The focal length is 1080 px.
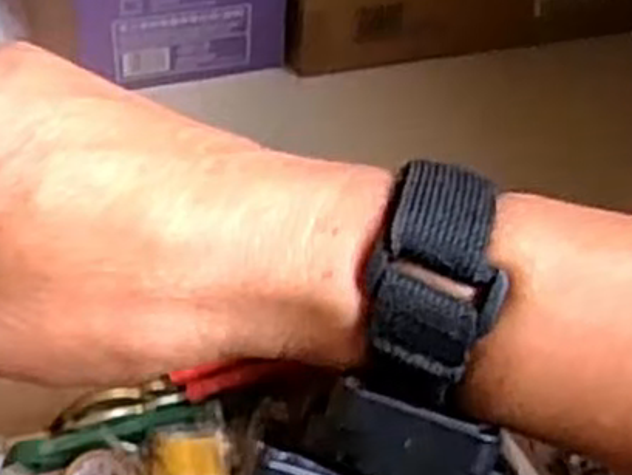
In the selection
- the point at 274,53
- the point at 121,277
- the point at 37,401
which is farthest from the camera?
the point at 274,53

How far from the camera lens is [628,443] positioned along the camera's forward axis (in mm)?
222

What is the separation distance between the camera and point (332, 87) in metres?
1.125

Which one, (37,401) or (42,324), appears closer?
(42,324)

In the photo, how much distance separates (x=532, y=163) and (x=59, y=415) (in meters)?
0.551

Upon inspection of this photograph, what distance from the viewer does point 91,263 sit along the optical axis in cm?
22.0

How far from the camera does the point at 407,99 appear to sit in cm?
111.1

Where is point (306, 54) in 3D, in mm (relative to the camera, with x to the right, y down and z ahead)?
(-8, -164, 965)

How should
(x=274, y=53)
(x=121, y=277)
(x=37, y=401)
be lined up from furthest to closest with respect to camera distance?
1. (x=274, y=53)
2. (x=37, y=401)
3. (x=121, y=277)

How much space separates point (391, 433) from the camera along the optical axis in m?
0.224

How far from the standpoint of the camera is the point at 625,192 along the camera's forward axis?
105.0 centimetres

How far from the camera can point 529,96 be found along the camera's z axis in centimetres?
107.0

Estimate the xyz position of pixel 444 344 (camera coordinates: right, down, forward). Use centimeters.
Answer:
(2.6, 2.1, 22.1)

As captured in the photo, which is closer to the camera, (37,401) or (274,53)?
(37,401)

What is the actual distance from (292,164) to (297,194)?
0.011 meters

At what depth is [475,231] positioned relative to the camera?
0.224 meters

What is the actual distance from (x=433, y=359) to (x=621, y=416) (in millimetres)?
38

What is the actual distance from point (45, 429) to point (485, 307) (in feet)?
1.946

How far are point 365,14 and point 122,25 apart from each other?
21.3cm

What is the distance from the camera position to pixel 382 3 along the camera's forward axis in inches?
37.23

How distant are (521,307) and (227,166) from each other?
0.223 feet

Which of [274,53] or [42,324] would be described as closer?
[42,324]

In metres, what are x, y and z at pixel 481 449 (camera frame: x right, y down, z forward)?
(0.033, 0.042, 0.223)
